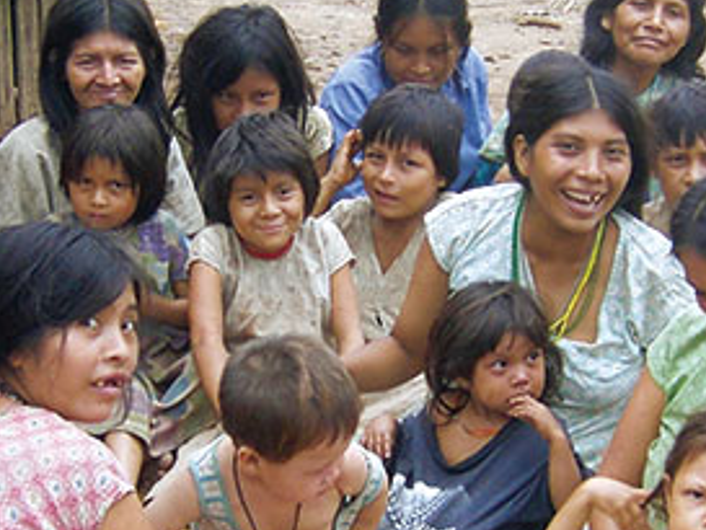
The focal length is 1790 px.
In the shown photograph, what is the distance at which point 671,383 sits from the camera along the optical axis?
324cm

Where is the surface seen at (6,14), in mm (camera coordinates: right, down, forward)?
(-1266, -916, 6457)

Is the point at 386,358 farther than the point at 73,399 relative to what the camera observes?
Yes

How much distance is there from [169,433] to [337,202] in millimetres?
737

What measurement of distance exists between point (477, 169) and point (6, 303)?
8.82 ft

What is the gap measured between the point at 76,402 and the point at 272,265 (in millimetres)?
1510

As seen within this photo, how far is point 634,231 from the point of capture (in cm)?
380

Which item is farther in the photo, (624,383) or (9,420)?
(624,383)

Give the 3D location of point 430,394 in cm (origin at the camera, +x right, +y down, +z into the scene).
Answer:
(16, 26, 362)

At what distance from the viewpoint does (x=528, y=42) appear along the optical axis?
826 centimetres

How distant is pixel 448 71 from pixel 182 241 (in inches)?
40.8

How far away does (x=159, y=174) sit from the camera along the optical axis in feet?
13.1

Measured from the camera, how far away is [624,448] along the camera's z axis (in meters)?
3.27

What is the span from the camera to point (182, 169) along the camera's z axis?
4395 mm

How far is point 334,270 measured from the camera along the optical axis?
159 inches

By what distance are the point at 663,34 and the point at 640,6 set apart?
0.32 feet

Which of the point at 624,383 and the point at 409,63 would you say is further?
the point at 409,63

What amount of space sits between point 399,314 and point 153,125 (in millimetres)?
689

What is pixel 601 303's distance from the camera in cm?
378

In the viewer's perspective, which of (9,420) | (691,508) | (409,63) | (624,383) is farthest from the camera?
(409,63)

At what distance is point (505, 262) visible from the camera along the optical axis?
3.78 metres

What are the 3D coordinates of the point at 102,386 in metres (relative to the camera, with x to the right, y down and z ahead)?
(-0.35, 0.17, 2.51)

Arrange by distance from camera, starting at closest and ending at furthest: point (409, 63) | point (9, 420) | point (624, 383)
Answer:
1. point (9, 420)
2. point (624, 383)
3. point (409, 63)
